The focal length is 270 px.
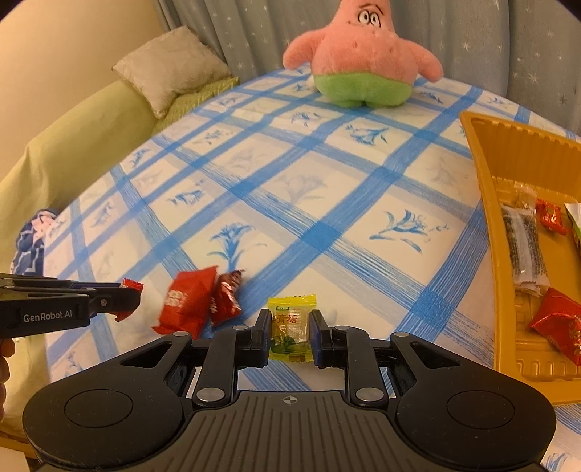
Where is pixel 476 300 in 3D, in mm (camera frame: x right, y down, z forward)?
(145, 38, 173)

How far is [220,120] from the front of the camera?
18.19 inches

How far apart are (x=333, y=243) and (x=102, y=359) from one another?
24.8cm

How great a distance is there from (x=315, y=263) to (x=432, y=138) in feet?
0.806

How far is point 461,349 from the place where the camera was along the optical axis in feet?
0.505

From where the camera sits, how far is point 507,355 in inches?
3.56

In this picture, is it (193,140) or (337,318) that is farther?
(193,140)

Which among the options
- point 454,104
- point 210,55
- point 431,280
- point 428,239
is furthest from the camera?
point 210,55

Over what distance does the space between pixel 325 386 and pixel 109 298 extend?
158 millimetres

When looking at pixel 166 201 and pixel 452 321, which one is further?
pixel 166 201

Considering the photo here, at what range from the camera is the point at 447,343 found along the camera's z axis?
16.0 cm

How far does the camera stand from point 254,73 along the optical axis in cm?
102.0

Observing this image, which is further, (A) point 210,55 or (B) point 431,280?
(A) point 210,55

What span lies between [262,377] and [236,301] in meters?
0.061

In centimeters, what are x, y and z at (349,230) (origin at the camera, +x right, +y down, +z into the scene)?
(5.3, -1.9, 24.1)

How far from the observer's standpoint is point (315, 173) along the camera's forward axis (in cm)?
30.1

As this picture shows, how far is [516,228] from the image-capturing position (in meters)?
0.170

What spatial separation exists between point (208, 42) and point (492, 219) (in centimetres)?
142.9

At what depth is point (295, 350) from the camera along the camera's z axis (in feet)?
0.438

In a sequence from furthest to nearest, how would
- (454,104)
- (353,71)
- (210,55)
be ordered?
(210,55)
(454,104)
(353,71)

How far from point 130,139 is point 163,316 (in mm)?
1212

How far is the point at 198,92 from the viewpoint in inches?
40.20

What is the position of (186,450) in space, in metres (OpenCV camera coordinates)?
(-0.019, 0.037, 0.038)
